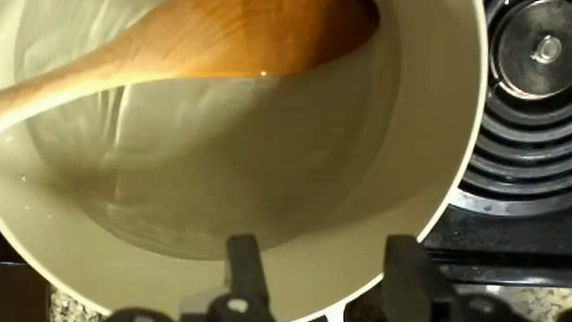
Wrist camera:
<question>Say whether the spot at pixel (217, 101) is located less than 20 cm from the camera that shot this.</question>
<answer>No</answer>
<question>Less than 14 cm between the lens and the spot at pixel (421, 154)?</question>
<answer>No</answer>
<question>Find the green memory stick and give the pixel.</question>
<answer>Not in frame</answer>
<question>Does the photo show a pot?</question>
<answer>Yes</answer>
